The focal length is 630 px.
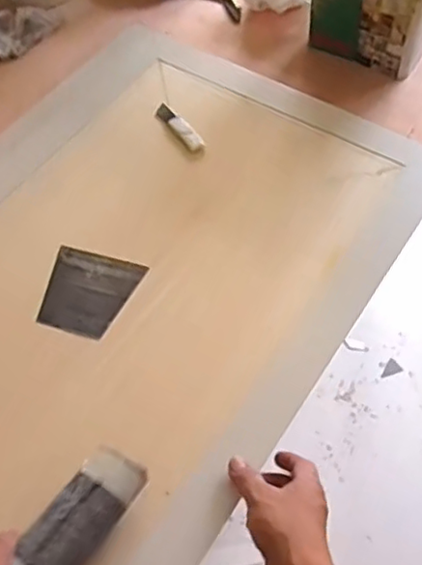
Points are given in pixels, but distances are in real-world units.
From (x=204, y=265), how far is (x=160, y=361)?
12.0 cm

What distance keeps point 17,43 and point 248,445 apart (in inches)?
27.16

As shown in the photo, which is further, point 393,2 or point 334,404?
point 334,404

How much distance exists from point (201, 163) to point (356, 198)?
0.640 ft

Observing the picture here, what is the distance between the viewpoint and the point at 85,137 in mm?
818

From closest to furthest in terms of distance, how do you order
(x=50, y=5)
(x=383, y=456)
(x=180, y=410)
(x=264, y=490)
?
(x=264, y=490) → (x=180, y=410) → (x=50, y=5) → (x=383, y=456)

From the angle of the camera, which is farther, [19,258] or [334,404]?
[334,404]

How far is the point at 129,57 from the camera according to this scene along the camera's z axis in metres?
0.897

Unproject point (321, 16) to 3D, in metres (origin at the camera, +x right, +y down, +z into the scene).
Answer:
(0.152, -0.363, 0.873)

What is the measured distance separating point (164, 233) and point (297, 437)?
80.6 centimetres

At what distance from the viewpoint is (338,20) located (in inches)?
33.71

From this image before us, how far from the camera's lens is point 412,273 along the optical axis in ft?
5.231

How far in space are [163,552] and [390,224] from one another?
42.3cm

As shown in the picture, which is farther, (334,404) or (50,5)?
(334,404)

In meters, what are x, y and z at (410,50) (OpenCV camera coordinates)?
(0.272, -0.313, 0.850)

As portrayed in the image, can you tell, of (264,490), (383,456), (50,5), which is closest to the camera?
(264,490)

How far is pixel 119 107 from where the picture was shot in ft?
2.789

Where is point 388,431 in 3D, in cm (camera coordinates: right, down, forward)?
(40.0, 33.4, 138.0)

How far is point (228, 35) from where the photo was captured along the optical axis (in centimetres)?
94.7

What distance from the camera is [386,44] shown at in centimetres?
84.3

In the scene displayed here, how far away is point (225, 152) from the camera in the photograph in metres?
0.798

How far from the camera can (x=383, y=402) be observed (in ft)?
4.647

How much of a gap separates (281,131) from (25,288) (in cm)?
39.0
